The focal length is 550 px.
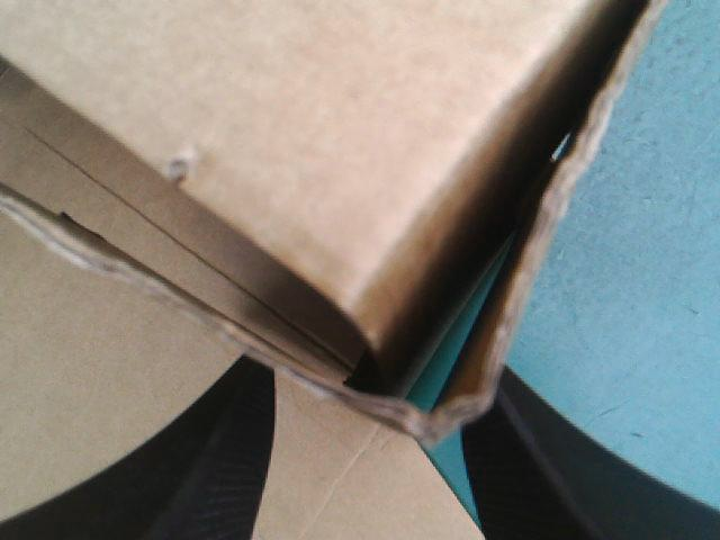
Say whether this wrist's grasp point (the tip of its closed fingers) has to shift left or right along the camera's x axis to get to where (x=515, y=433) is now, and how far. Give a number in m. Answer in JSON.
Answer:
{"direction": "right", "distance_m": 0.023}

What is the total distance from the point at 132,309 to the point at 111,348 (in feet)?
0.07

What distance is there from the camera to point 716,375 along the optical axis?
230 millimetres

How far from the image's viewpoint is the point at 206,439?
0.08 meters

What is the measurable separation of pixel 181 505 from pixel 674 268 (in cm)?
23.3

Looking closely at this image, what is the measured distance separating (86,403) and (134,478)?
0.764 feet

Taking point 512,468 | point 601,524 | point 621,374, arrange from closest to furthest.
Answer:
point 601,524, point 512,468, point 621,374

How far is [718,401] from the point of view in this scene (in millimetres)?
228

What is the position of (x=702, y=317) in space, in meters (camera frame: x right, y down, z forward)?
(0.143, 0.031, 0.234)

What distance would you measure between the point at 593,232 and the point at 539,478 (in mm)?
193

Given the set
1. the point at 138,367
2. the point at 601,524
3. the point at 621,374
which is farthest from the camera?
the point at 138,367

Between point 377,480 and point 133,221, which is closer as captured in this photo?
point 377,480

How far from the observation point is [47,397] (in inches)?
10.97

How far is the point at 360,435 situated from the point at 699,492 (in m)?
0.14

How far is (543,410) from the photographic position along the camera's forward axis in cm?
9.3

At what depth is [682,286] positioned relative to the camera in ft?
0.78

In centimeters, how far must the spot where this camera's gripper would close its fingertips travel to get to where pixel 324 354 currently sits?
14.0

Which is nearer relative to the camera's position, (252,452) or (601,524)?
(601,524)

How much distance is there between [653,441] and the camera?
23.0 cm

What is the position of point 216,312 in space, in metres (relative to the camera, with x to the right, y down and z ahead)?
(-0.068, 0.033, 0.266)

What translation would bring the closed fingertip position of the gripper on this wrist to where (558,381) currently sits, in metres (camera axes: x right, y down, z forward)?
(0.084, 0.027, 0.117)

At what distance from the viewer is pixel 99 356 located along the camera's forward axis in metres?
0.28

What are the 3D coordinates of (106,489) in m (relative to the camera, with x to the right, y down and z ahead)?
(-0.031, 0.030, 0.069)

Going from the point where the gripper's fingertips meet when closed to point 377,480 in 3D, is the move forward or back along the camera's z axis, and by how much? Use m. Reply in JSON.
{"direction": "forward", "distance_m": 0.124}

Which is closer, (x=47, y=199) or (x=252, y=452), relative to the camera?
(x=252, y=452)

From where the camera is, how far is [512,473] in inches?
3.43

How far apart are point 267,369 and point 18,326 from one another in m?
0.23
